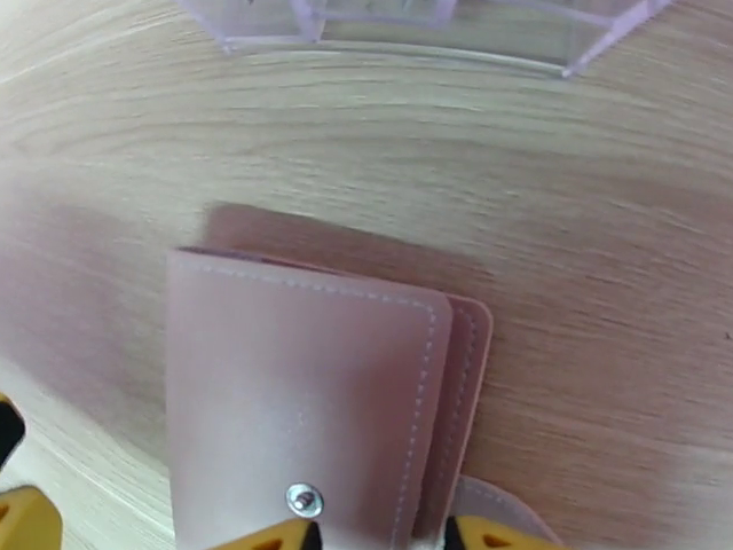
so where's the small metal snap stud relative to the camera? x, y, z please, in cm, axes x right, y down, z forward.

(-1.7, 4.8, 10.7)

